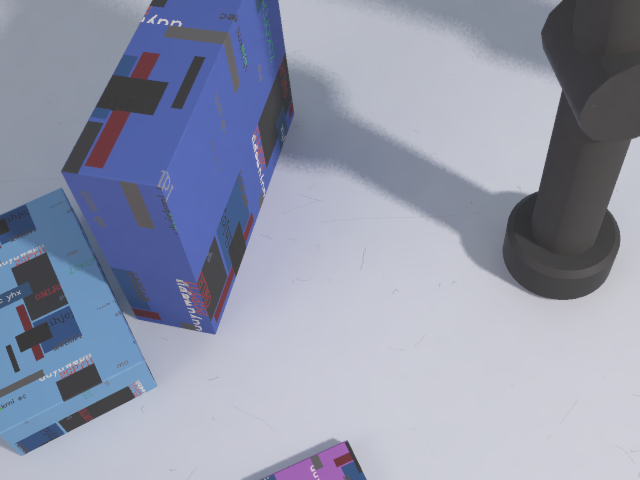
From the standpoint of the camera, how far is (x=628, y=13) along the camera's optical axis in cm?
38.4

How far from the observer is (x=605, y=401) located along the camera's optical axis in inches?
20.86

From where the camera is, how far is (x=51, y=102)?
0.717 metres

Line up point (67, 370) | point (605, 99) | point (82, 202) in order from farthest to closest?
point (67, 370) > point (82, 202) > point (605, 99)

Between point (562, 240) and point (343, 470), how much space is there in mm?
202

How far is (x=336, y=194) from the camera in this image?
25.15 inches

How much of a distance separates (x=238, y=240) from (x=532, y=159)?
236 mm

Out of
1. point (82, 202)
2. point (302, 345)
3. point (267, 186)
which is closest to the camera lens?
point (82, 202)

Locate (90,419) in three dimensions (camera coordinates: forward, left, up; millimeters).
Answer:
(546, 150, -117)

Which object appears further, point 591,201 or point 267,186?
point 267,186

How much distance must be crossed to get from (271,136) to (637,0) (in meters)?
0.314

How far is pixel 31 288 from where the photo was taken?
0.563 metres

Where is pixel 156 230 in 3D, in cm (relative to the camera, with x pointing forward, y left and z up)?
(47.9, 9.4, 0.5)

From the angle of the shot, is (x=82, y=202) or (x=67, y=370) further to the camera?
(x=67, y=370)

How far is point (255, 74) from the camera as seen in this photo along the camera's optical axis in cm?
56.8

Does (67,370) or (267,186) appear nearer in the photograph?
(67,370)

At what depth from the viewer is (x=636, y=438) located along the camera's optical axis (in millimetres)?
515

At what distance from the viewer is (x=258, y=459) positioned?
525 mm

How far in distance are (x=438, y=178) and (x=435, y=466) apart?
0.742ft

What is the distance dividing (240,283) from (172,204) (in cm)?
15.0

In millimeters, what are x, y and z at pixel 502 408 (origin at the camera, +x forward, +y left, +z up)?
(532, -116, -107)

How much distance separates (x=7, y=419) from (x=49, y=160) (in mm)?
245

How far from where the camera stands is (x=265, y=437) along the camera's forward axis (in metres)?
0.533
